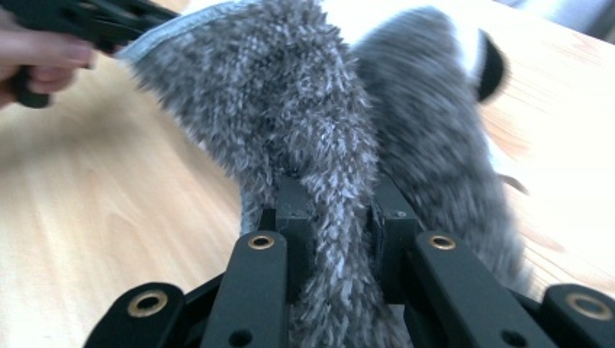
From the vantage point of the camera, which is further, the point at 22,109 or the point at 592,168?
the point at 22,109

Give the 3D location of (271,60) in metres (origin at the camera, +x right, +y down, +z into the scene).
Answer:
(-0.010, -0.034, 0.095)

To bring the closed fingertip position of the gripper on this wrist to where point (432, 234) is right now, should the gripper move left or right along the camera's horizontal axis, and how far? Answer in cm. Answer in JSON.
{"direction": "right", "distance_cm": 2.1}

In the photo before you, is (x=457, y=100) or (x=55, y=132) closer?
(x=457, y=100)

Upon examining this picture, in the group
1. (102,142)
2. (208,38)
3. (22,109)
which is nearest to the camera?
(208,38)

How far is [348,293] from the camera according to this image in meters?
0.076

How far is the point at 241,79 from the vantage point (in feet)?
0.310

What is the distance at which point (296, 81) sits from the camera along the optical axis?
9.4 cm

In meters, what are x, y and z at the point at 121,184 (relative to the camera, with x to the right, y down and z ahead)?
(-0.155, 0.009, 0.261)

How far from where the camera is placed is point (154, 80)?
94mm

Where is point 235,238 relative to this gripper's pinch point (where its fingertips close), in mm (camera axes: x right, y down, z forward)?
(-60, 40, 114)

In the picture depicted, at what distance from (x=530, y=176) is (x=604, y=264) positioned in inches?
2.77

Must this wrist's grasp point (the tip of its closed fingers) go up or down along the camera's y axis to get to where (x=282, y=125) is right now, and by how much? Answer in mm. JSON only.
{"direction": "up", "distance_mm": 21}

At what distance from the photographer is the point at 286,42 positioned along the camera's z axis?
94 millimetres

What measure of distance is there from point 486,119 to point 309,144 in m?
0.242

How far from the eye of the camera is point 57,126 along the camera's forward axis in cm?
30.8

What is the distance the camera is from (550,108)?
27.5cm

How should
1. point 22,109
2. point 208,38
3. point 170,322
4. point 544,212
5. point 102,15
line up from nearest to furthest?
point 170,322, point 208,38, point 102,15, point 544,212, point 22,109

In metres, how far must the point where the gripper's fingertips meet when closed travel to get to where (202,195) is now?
0.165

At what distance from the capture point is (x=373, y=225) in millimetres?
82

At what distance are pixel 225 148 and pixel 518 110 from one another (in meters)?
0.281

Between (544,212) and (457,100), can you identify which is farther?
(544,212)

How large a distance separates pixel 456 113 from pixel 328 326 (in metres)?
0.072

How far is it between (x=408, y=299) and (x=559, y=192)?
0.222 meters

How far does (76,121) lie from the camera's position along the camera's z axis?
12.26 inches

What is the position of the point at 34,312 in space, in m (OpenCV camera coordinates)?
(-0.180, 0.091, 0.206)
